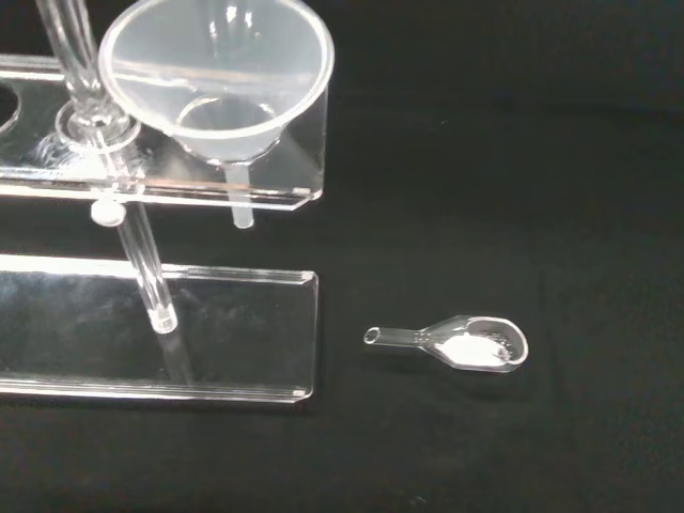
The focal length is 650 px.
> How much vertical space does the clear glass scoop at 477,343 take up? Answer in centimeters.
roughly 2 centimeters
